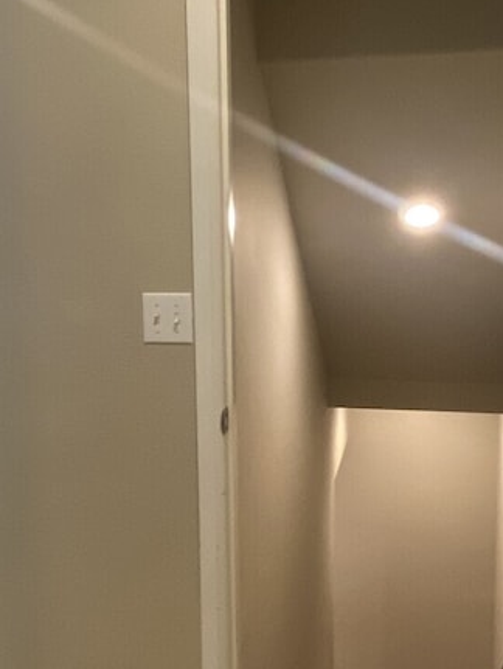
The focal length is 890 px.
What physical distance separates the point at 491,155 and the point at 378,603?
11.5 ft

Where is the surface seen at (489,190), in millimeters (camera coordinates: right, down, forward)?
(849, -515, 3192)

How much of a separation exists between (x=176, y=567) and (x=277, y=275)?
144 centimetres

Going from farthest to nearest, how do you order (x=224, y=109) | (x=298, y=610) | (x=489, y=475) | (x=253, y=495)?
(x=489, y=475) > (x=298, y=610) > (x=253, y=495) > (x=224, y=109)

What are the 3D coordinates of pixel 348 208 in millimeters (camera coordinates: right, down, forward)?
(363, -471, 3342)

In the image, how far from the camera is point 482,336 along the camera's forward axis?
156 inches

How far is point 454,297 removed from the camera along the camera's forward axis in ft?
12.2

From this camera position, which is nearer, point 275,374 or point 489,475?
point 275,374

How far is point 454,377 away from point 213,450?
2605 mm

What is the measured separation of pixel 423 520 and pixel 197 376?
12.9 ft

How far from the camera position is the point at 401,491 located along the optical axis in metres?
5.55

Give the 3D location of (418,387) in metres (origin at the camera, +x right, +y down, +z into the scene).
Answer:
(0.82, 0.26, 4.42)

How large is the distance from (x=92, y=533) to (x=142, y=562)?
134 millimetres

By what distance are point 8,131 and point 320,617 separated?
338cm

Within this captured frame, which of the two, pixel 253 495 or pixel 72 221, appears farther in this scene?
pixel 253 495

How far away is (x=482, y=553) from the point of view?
17.8ft

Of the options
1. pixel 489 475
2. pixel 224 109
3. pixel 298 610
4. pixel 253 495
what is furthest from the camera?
pixel 489 475

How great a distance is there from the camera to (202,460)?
1.96 m

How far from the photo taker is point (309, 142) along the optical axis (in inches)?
123

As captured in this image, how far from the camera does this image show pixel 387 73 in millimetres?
2884

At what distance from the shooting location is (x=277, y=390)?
3278mm

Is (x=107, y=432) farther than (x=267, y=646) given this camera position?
No

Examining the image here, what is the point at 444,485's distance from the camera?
5.46 meters
